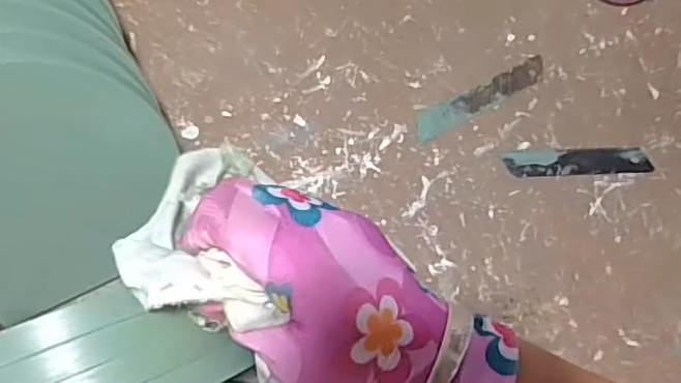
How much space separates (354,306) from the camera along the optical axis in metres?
0.222

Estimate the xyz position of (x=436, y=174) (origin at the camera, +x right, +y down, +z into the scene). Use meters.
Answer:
(0.061, -0.011, 0.388)

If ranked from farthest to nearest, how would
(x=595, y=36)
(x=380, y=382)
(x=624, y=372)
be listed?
1. (x=595, y=36)
2. (x=624, y=372)
3. (x=380, y=382)

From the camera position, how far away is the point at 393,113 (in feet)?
1.290

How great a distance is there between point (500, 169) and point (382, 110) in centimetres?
8.5

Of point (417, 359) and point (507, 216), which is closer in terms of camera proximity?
point (417, 359)

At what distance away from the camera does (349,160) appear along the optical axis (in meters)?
0.385

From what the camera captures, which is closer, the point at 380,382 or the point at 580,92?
the point at 380,382

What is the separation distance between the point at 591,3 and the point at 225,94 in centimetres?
26.0

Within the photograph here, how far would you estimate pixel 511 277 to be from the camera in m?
0.380

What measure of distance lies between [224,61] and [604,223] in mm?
267

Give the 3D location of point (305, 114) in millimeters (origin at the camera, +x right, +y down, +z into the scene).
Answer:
(-22, -49, 388)

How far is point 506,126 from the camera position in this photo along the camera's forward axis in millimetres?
399

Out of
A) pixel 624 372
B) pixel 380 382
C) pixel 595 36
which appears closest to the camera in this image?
pixel 380 382

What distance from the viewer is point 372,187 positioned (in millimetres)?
384

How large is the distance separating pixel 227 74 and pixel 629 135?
27.0cm

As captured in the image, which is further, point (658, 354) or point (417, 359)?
point (658, 354)

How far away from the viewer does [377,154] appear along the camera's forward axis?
38.8 centimetres

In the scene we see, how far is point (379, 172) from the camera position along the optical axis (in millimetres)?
385

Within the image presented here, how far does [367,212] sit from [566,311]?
0.454ft

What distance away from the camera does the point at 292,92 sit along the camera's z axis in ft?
1.279

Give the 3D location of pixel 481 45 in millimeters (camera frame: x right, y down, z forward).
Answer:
(95, -98, 407)

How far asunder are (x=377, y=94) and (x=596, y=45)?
0.517ft
